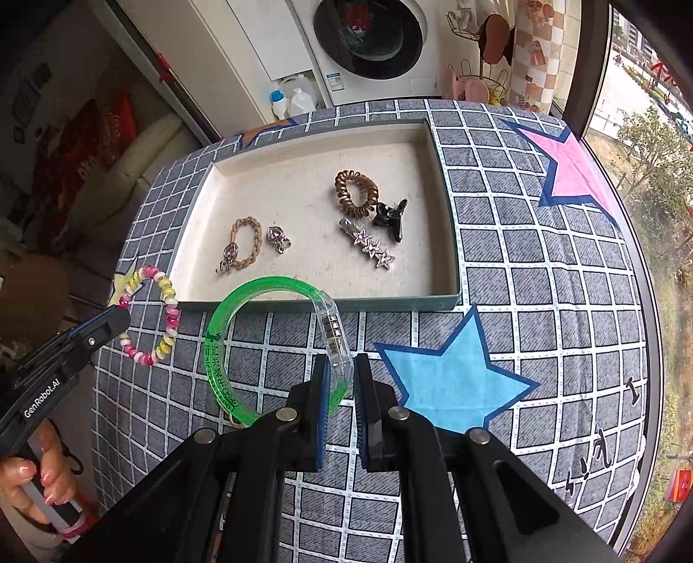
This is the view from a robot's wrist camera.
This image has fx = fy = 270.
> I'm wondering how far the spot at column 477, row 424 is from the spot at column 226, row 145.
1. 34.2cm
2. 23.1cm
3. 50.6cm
3
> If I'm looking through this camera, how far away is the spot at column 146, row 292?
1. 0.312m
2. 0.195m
1
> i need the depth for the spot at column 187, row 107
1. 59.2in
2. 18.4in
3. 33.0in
3
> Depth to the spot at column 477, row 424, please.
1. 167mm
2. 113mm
1
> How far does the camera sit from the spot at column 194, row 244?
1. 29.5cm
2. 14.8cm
1
